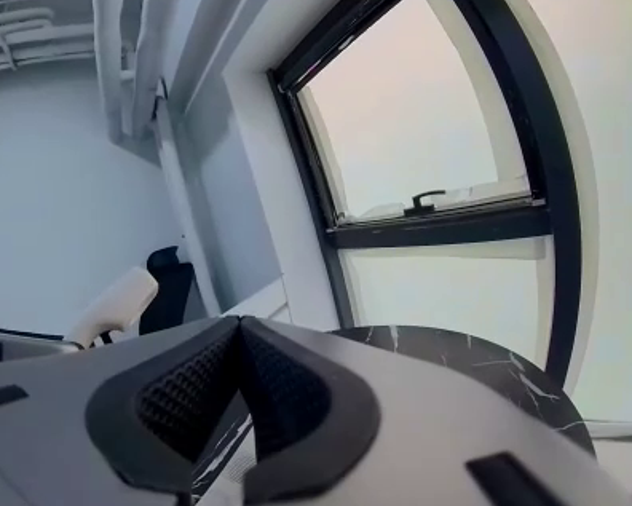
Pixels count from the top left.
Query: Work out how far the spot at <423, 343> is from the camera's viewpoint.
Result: That's 59.1cm.
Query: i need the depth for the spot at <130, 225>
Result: Somewhere near 145.0cm.
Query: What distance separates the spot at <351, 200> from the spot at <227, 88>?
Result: Best guess: 77.0cm.
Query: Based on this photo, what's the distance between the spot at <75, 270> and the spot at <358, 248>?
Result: Around 187.2cm, point to point.
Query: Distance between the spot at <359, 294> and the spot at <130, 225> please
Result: approx 164.8cm
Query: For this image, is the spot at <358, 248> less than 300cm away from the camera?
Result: yes
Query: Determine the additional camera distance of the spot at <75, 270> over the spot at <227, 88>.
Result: About 33.8cm.
